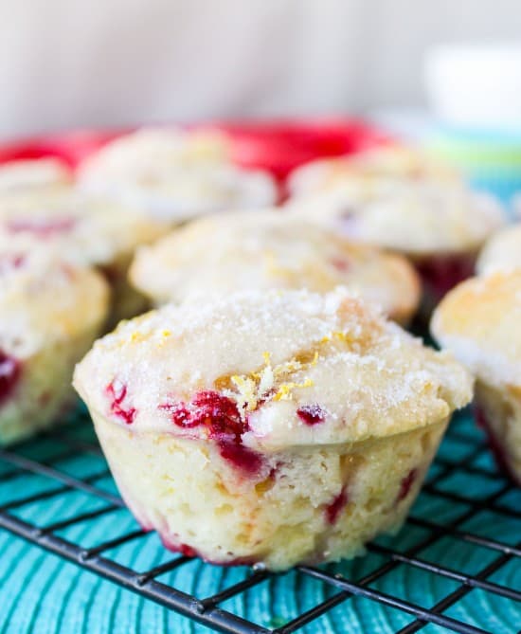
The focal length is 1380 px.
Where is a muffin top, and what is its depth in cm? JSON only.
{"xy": [270, 371], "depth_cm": 26.8}
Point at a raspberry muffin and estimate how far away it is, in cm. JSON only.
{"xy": [270, 424], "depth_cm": 25.8}
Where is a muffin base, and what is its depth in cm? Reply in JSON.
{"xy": [267, 495], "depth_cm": 26.9}
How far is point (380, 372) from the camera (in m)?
0.277
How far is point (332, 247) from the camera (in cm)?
37.6
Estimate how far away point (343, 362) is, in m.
0.275
